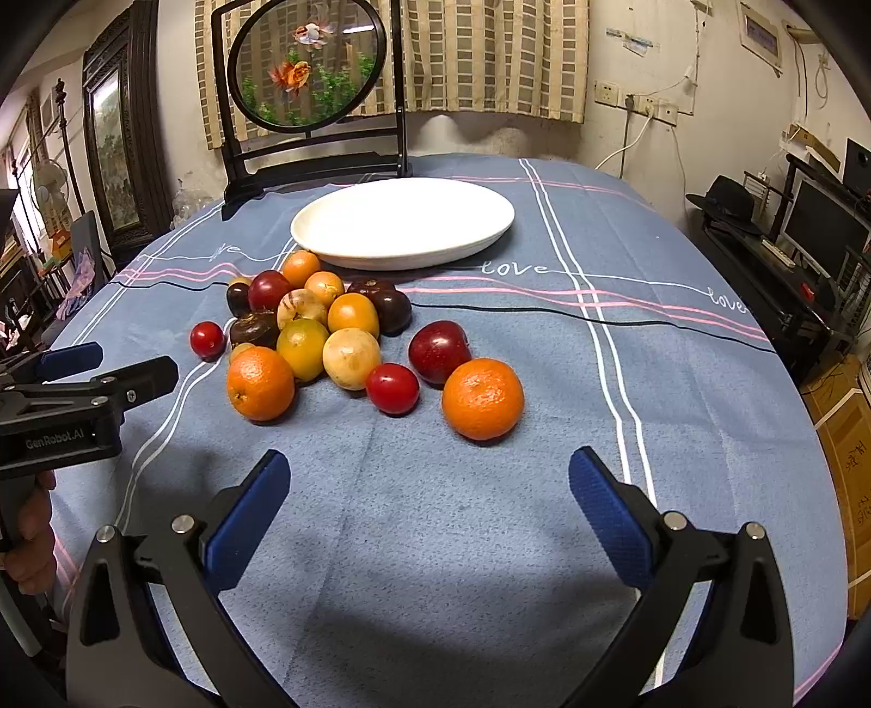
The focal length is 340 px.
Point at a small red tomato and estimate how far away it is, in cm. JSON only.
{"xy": [391, 384], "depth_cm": 18.4}
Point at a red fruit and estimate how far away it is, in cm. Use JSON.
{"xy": [440, 347], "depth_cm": 19.4}
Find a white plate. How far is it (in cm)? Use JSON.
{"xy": [409, 222], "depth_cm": 38.4}
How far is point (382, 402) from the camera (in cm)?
18.5
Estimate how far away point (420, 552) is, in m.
0.136
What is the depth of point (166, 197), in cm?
109.1
